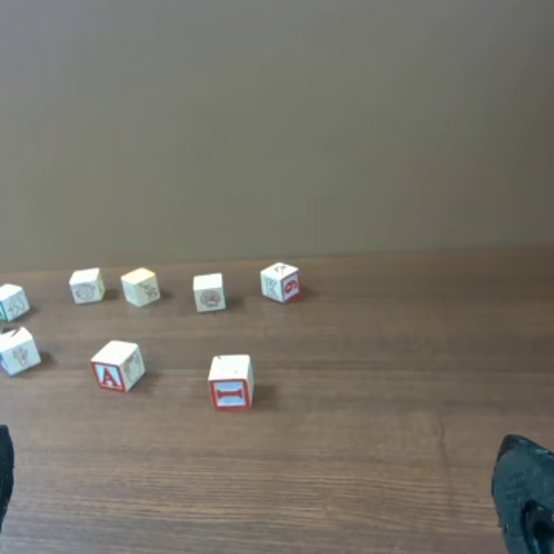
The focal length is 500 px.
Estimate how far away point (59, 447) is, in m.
0.365
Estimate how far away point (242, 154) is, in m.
0.575
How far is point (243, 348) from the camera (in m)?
0.455
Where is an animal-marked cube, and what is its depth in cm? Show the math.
Position in the image: (116, 362)
Opposite edges: (110, 341), (126, 391)
Size in the image = √((126 − 110)² + (391 − 341)²) = 52 px
Actual size ≈ 4.5 cm
Depth = focal length × actual size / size in the image = 500 × 4.5 / 52 = 43.3 cm
